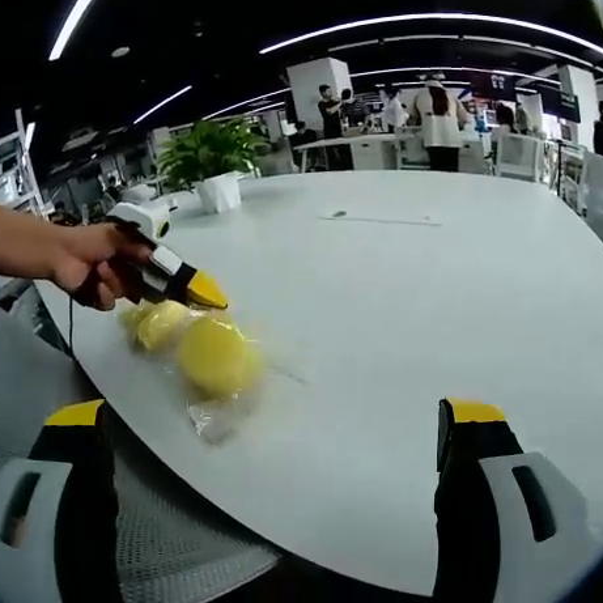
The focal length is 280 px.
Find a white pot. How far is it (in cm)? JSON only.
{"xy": [219, 191], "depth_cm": 85.7}
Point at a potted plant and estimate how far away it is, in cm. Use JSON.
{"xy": [204, 161], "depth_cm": 73.7}
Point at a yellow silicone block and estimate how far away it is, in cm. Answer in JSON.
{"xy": [219, 361], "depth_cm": 25.3}
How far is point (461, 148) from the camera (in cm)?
207.6
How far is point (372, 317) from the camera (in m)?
0.312
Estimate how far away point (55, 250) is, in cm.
22.3
